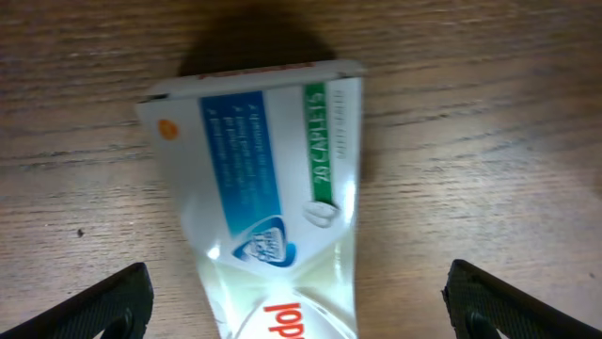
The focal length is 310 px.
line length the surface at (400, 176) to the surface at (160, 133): 82 mm.
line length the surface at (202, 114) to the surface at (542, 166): 125 mm.
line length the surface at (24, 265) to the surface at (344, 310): 123 mm.
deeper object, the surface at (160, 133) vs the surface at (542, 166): The surface at (542, 166).
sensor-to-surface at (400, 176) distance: 113 mm.
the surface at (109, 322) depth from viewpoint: 75 mm.
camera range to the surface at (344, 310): 100 mm.
